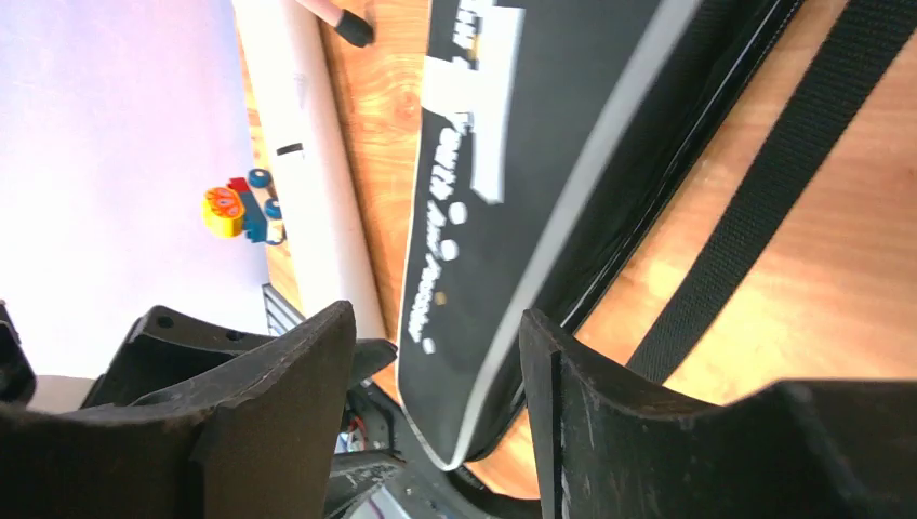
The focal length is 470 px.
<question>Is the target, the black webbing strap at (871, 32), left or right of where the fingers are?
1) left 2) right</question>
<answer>2</answer>
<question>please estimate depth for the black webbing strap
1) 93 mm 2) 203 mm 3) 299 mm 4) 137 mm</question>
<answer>4</answer>
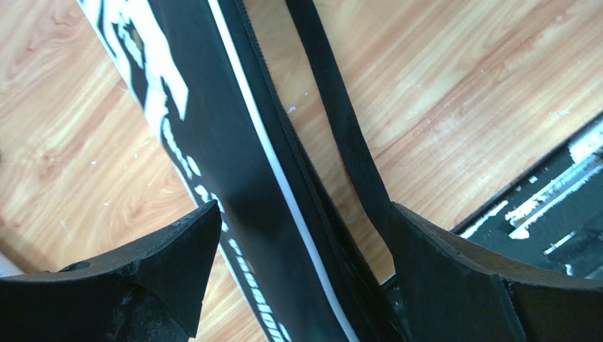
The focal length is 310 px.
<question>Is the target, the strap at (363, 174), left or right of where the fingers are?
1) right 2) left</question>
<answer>1</answer>
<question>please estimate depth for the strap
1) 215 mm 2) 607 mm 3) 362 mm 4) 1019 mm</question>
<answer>1</answer>
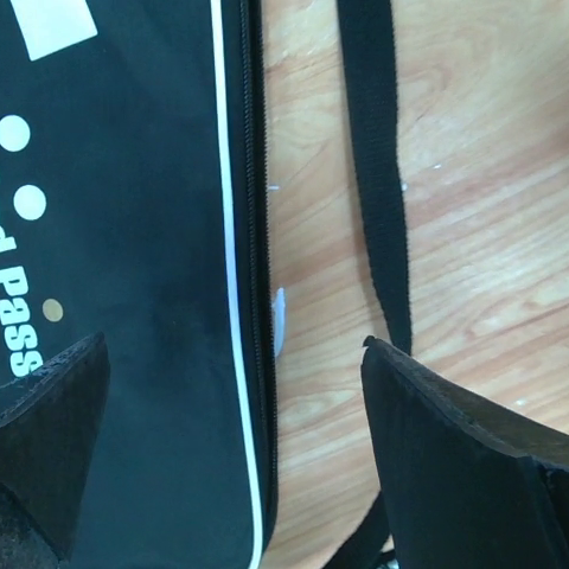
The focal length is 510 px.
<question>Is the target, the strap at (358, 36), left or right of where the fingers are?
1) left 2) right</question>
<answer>2</answer>
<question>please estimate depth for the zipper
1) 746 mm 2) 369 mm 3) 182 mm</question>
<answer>3</answer>
